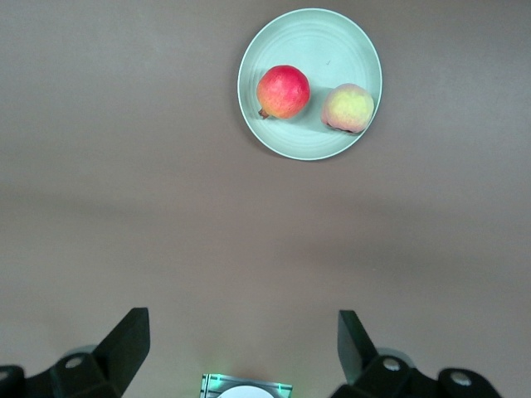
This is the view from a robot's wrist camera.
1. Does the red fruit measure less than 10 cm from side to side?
Yes
